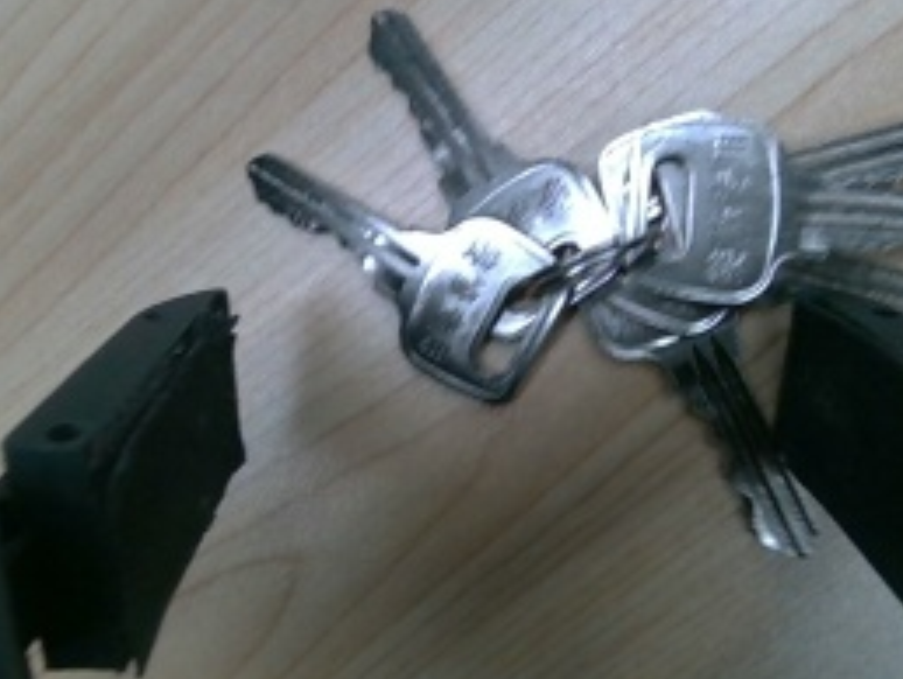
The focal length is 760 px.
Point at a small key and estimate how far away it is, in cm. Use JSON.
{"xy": [453, 274], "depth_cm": 10.7}
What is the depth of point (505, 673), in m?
0.11
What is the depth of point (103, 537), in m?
0.06
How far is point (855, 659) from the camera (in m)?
0.10
